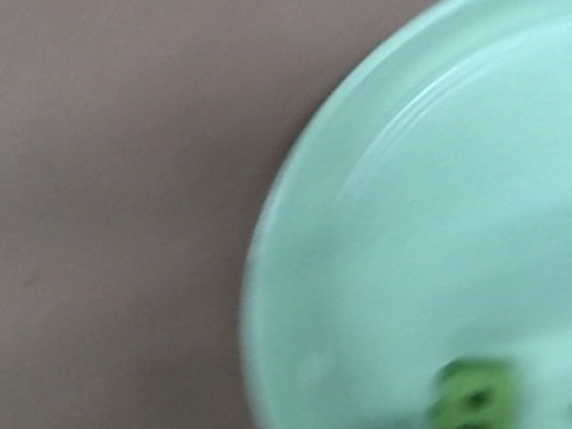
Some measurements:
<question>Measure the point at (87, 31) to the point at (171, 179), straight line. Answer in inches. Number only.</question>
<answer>1.8</answer>
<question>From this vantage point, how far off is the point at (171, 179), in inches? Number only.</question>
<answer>9.0</answer>
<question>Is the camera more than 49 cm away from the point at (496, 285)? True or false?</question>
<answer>False.</answer>
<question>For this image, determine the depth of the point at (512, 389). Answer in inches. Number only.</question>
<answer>8.7</answer>
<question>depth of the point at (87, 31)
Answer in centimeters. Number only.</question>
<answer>22.2</answer>
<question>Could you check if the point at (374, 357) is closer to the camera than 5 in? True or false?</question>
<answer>False.</answer>
